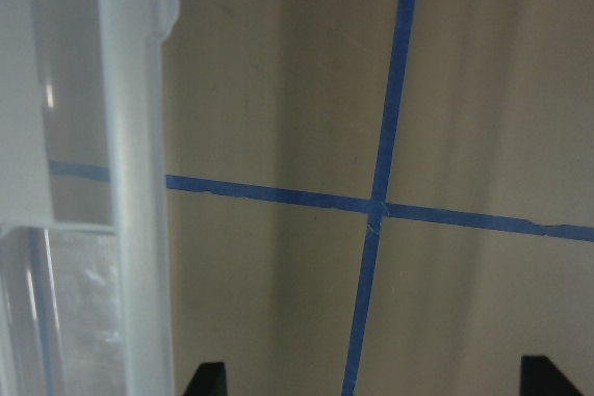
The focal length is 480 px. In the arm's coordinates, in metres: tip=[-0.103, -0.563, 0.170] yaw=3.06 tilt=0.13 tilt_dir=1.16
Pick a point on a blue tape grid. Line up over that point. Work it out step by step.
Blue tape grid: pixel (378, 209)
Spot straight below the gripper: (363, 221)
Error right in the image: about 0.010 m
Error up in the image: about 0.009 m
Image right, in the arm's axes = (cos(yaw), sin(yaw)) = (cos(3.06), sin(3.06)) = (-0.997, 0.082)
Image up, in the arm's axes = (-sin(yaw), cos(yaw)) = (-0.082, -0.997)
Move = error right * image right + error up * image up = 0.010 * (-0.997, 0.082) + 0.009 * (-0.082, -0.997) = (-0.011, -0.008) m
New position = tip + move = (-0.103, -0.563) + (-0.011, -0.008) = (-0.114, -0.571) m
Length of the move = sqrt((-0.011)^2 + (-0.008)^2) = 0.014 m
Already lined up (within 0.02 m)? 0.014 < 0.02, so yes
